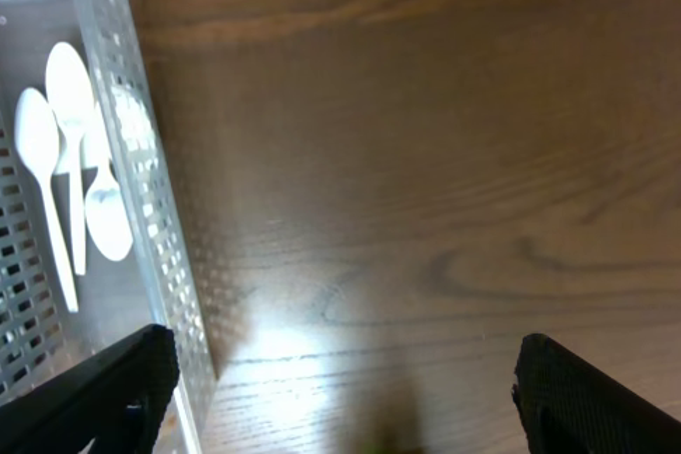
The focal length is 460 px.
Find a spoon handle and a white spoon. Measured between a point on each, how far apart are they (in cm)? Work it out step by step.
Spoon handle: pixel (56, 237), depth: about 33.9 cm
White spoon: pixel (37, 138), depth: about 32.5 cm
Gap across the image: about 7.3 cm
Depth gap = 33.9 - 32.5 = 1.4 cm
Distance = sqrt(gap across the image^2 + depth gap^2) = sqrt(7.3^2 + 1.4^2) = 7.4 cm
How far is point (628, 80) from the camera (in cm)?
34.2
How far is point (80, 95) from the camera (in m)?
0.319
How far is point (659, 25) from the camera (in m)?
0.337
